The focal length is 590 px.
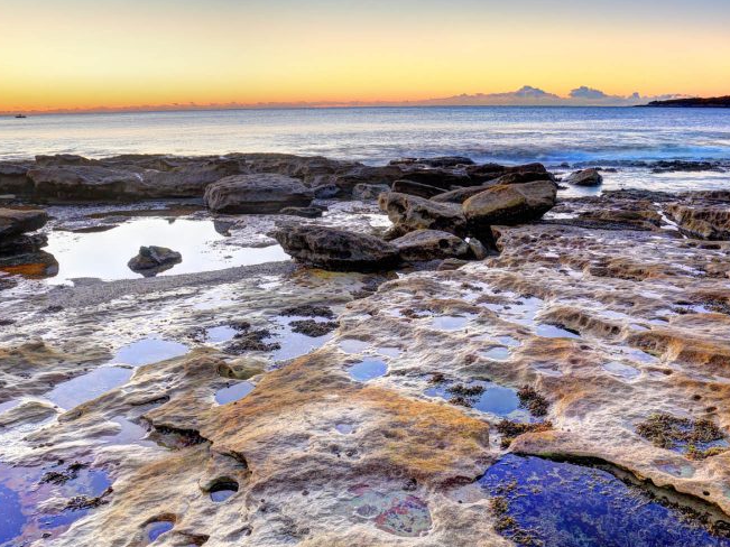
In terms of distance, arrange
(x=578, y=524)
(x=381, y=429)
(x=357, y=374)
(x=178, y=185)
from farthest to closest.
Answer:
(x=178, y=185)
(x=357, y=374)
(x=381, y=429)
(x=578, y=524)

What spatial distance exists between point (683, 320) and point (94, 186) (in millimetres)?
16643

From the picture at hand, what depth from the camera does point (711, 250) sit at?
28.1ft

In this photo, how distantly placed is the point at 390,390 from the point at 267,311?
284 centimetres

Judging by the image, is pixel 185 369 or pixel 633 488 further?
pixel 185 369

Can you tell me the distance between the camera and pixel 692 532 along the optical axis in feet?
9.08

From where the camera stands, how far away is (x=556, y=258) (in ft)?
28.4

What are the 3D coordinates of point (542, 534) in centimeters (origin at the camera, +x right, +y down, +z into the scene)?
(89, 129, 286)

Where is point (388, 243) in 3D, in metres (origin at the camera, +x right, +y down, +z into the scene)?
(0.40, -0.46, 9.20)

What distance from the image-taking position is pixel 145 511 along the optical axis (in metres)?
3.33

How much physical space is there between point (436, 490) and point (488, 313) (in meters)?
3.27

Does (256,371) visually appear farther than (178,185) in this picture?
No

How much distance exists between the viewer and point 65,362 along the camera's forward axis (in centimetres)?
568

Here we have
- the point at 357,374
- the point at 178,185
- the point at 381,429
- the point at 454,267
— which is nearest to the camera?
the point at 381,429

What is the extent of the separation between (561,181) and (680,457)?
1965 centimetres

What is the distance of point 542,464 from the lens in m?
3.45

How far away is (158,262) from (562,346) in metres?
6.79

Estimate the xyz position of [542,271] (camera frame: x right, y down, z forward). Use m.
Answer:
(2.45, -0.02, 7.92)

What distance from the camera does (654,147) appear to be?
35459mm

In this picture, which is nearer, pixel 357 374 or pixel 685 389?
pixel 685 389

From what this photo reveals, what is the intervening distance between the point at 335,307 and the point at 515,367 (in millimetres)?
2826

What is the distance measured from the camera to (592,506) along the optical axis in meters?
3.05

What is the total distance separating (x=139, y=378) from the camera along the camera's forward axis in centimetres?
516
